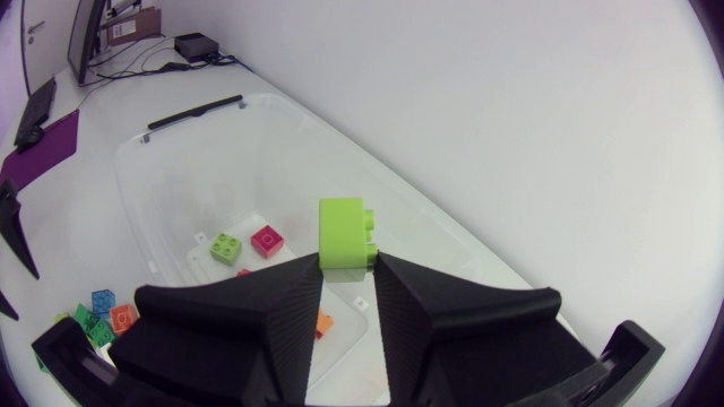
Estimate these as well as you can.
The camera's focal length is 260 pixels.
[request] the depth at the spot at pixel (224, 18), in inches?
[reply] Roughly 28.0 inches.
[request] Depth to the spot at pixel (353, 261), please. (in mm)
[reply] That's 96 millimetres.
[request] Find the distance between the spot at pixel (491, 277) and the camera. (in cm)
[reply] It's roughly 39.9 centimetres from the lens.
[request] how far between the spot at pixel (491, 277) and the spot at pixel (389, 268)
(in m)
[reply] I'd say 0.423 metres.
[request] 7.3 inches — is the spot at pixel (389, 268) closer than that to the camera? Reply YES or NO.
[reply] YES
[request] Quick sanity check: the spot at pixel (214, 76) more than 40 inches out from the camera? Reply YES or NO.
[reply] NO
